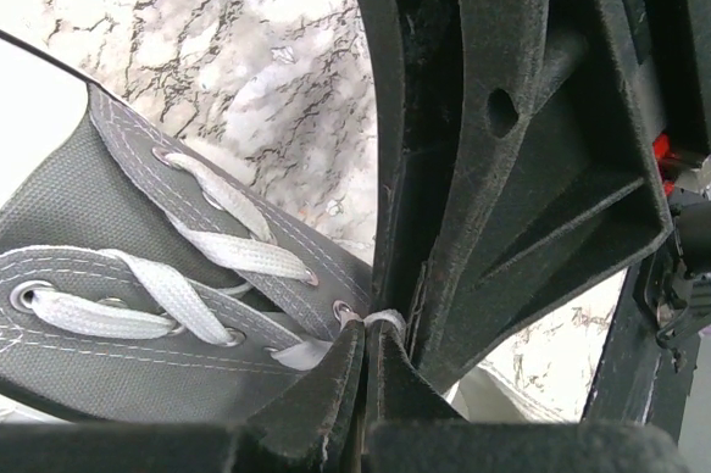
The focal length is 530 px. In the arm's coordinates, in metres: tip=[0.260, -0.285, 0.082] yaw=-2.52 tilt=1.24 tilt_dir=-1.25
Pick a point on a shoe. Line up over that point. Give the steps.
Shoe: at (105, 290)
Going straight down, the gripper lands at: (370, 332)
Gap right in the image ≈ -0.064 m
Gap up in the image ≈ 0.007 m
Image right, in the arm's axes = (cos(yaw), sin(yaw)) = (cos(-2.52), sin(-2.52)) = (-0.813, -0.582)
Image up, in the arm's axes = (-sin(yaw), cos(yaw)) = (0.582, -0.813)
Move = gap right × image right + gap up × image up = -0.064 × (-0.813, -0.582) + 0.007 × (0.582, -0.813) = (0.056, 0.032) m
Goal = tip + move = (0.260, -0.285) + (0.056, 0.032) = (0.316, -0.253) m
Distance to move = √(0.056² + 0.032²) = 0.064 m
Lined up before moving (within 0.02 m)? 0.064 ≥ 0.02, so no
